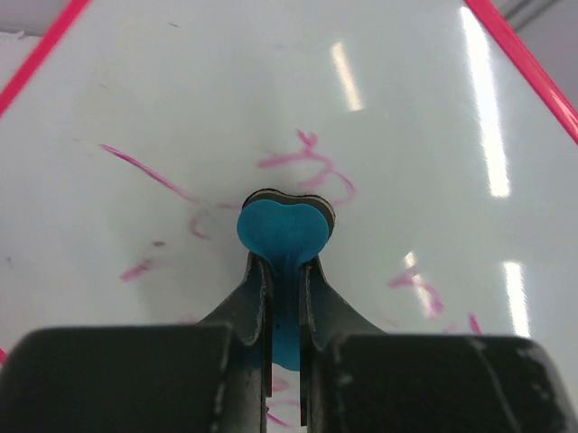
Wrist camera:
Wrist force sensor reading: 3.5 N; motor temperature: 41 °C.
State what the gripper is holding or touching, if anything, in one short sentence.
The gripper is holding a teal object with a dark pad, which looks like an eraser.
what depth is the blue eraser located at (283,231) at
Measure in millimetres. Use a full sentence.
The distance between the lens and the blue eraser located at (283,231) is 121mm.
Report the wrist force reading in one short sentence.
The wrist force reading is 3.5 N.
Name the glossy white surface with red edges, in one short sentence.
It looks like a whiteboard.
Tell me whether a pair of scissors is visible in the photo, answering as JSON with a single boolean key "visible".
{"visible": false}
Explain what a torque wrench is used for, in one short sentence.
A torque wrench is used to tighten a bolt or nut to a set torque.
